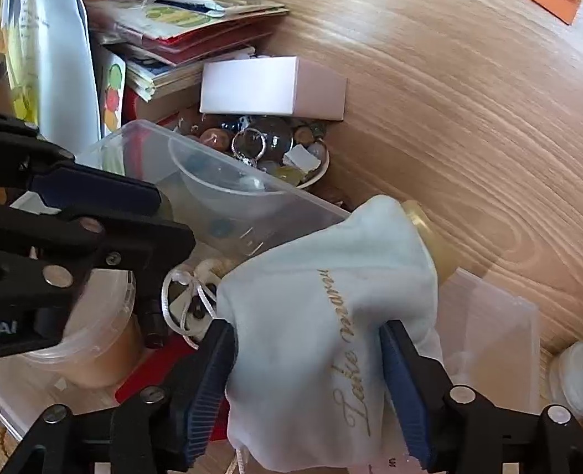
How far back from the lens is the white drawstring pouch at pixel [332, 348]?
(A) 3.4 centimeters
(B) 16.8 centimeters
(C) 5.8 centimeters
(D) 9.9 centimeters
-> D
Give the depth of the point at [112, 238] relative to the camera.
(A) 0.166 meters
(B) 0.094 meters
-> B
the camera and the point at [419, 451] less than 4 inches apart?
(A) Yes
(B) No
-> A
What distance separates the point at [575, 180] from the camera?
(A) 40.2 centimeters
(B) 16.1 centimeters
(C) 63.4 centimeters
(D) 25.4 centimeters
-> B
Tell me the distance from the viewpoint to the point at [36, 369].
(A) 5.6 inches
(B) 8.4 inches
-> A
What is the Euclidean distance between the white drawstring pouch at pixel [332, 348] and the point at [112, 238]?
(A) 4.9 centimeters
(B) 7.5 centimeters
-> B
